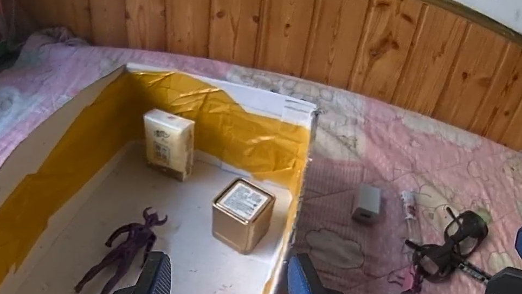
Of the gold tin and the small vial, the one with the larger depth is the small vial.
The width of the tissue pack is 59 mm.
